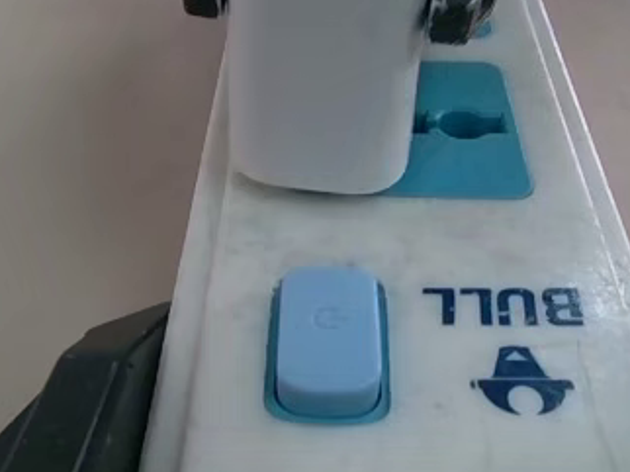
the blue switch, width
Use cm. 1.3 centimeters
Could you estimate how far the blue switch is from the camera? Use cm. 8.4 centimeters
